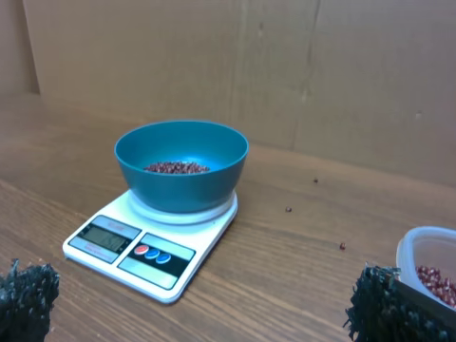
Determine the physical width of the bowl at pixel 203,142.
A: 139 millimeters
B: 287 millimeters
A
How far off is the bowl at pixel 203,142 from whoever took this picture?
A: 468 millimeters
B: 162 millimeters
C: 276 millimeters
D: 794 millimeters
A
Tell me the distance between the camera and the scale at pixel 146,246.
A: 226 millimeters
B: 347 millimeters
B
